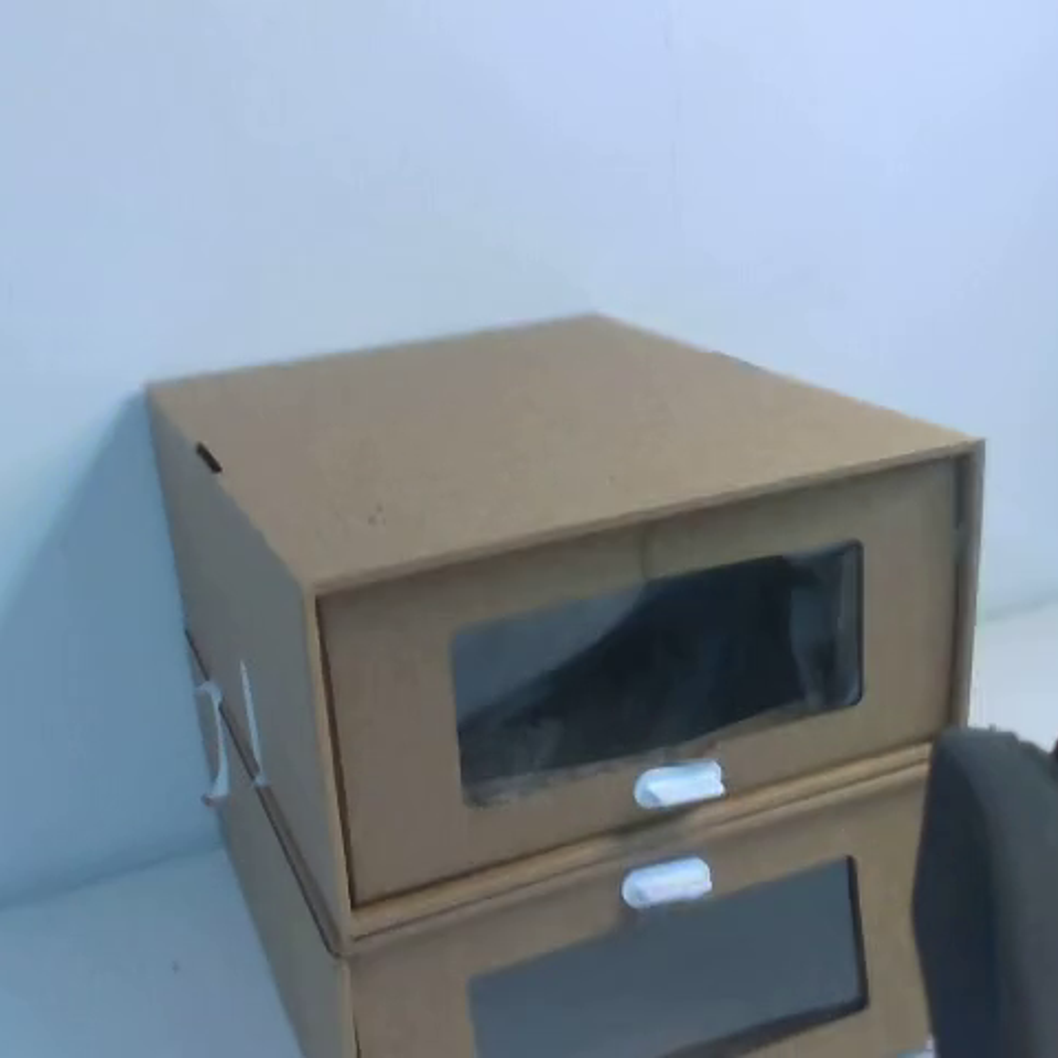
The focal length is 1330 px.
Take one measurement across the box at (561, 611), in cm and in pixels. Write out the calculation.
Physical size ~ 35.1 cm
Opposite edges: (212, 672), (975, 541)
Size in pixels = sqrt((975 - 212)**2 + (672 - 541)**2) = 774 px
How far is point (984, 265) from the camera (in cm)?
91.6
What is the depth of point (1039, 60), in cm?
88.1
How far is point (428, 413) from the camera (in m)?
0.62
